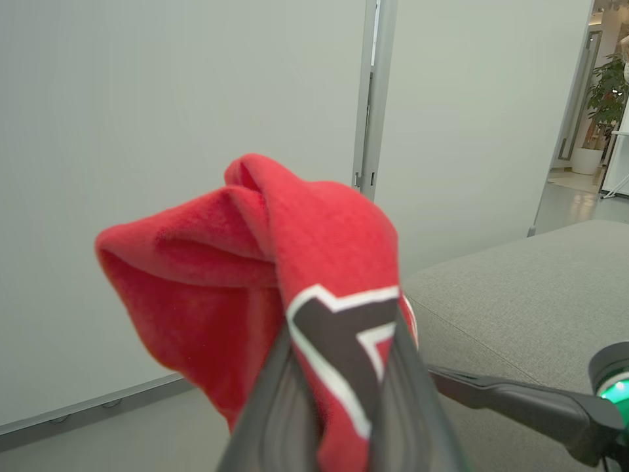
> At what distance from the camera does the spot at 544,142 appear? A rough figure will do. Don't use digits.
One hundred fifteen centimetres
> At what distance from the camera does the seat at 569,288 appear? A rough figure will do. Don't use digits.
Fifty-four centimetres
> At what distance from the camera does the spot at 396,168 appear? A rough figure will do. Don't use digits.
Eighty-three centimetres
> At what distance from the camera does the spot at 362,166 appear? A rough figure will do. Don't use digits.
Seventy-eight centimetres
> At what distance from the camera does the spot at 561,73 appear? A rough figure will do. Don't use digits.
One hundred five centimetres
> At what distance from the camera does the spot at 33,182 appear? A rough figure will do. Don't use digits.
Forty-eight centimetres
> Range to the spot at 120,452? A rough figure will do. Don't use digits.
Sixty-one centimetres
